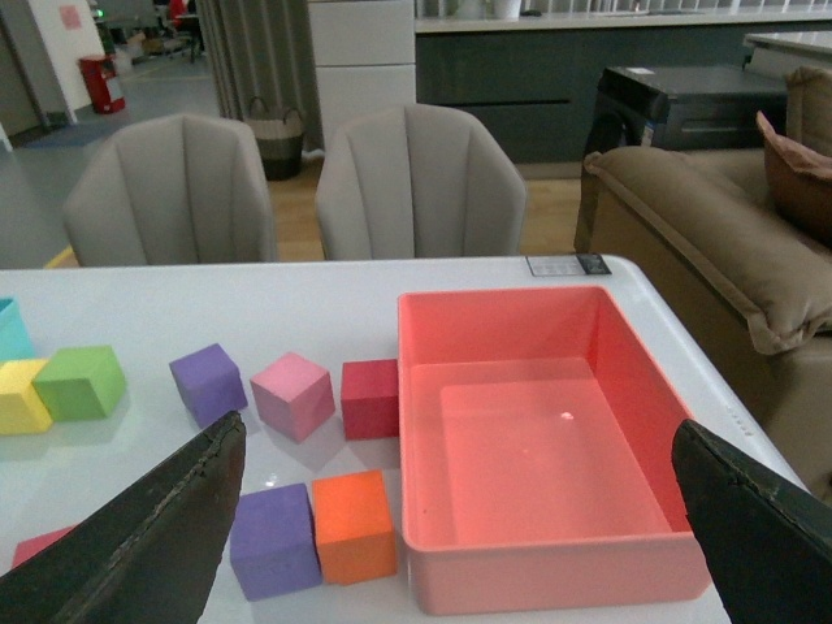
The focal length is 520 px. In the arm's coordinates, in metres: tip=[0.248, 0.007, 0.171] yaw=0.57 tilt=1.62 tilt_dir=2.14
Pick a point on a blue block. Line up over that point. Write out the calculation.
Blue block: at (276, 562)
Spot straight below the gripper: below the image
Offset right in the image ≈ -0.121 m
Offset up in the image ≈ 0.180 m
Image right, in the arm's axes = (cos(yaw), sin(yaw)) = (cos(0.57), sin(0.57)) = (0.842, 0.540)
Image up, in the arm's axes = (-sin(yaw), cos(yaw)) = (-0.540, 0.842)
Move = offset right × image right + offset up × image up = -0.121 × (0.842, 0.540) + 0.180 × (-0.540, 0.842) = (-0.199, 0.086) m
New position = tip + move = (0.248, 0.007) + (-0.199, 0.086) = (0.049, 0.093) m
Length of the move = √((-0.199)² + 0.086²) = 0.217 m
Lined up before moving (within 0.02 m)? 0.217 ≥ 0.02, so no
